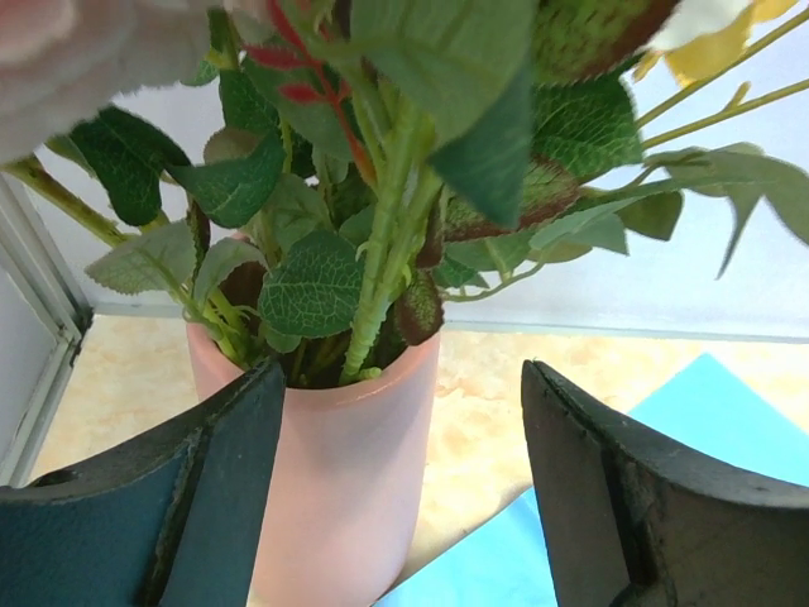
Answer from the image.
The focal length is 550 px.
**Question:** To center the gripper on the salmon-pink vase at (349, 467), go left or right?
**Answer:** left

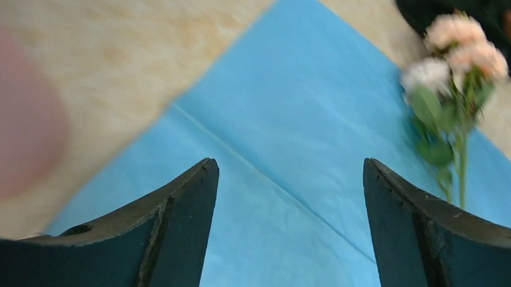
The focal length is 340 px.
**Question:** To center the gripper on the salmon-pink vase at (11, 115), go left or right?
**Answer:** left

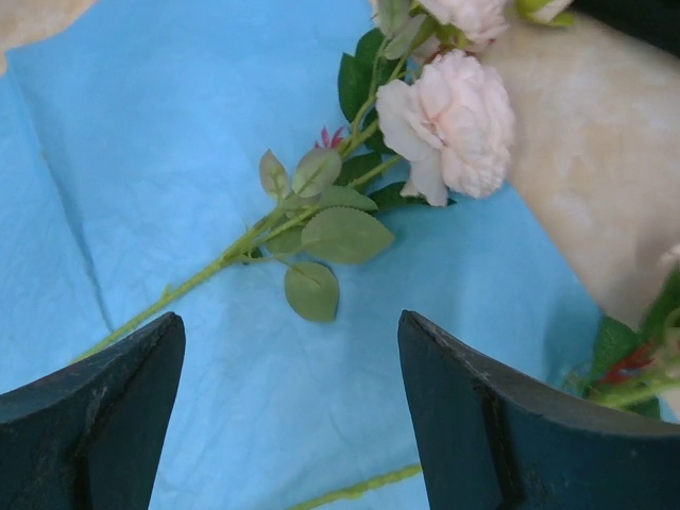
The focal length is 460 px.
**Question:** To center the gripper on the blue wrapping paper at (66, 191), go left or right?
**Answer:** left

